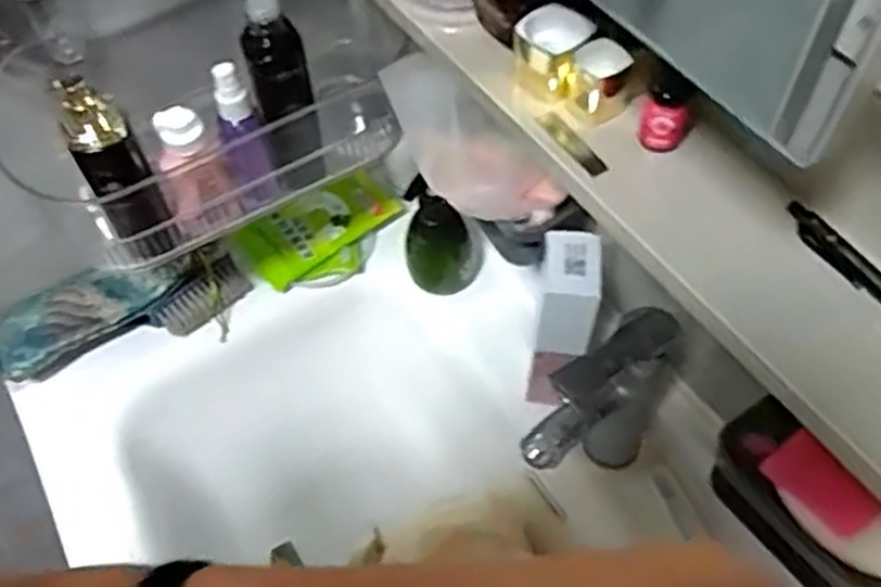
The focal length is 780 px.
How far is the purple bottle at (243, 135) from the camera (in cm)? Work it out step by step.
Edge pixels: (220, 62), (260, 207)
Physical size ≈ 10.8 cm
Size in the image = √((260 - 220)² + (207 - 62)²) = 150 px
Distance from the camera = focal length · physical size / size in the image = 780 · 10.8 / 150 = 56.2 cm
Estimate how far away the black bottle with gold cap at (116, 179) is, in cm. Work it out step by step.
Edge pixels: (68, 74), (159, 257)
Physical size ≈ 13.9 cm
Size in the image = √((159 - 68)² + (257 - 74)²) = 204 px
Distance from the camera = focal length · physical size / size in the image = 780 · 13.9 / 204 = 53.1 cm
